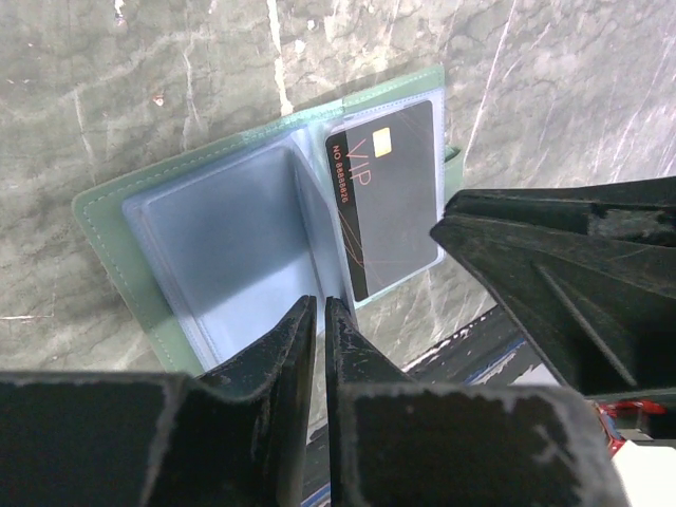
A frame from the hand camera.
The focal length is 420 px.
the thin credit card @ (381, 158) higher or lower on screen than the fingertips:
Higher.
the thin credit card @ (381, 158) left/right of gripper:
Right.
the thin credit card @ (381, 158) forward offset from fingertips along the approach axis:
6.2 cm.
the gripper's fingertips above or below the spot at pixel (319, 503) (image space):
Above.
